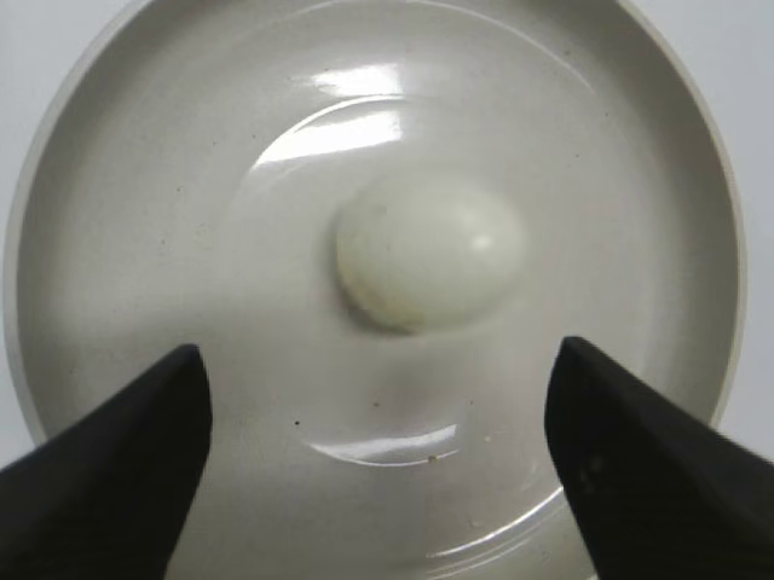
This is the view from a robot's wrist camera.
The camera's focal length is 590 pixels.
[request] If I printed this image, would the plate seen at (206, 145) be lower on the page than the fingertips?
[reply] no
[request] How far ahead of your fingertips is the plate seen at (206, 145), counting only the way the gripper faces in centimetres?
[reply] 8 cm
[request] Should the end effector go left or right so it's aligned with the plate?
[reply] left
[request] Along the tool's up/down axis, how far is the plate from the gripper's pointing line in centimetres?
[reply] up: 3 cm
